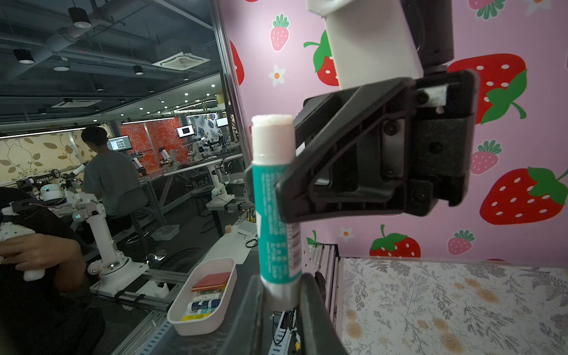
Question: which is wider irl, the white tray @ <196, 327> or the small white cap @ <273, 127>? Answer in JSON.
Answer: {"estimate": "white tray"}

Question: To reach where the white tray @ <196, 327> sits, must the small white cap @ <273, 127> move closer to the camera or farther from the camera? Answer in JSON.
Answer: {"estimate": "farther"}

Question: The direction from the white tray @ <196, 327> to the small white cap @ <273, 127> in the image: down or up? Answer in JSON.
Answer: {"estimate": "up"}

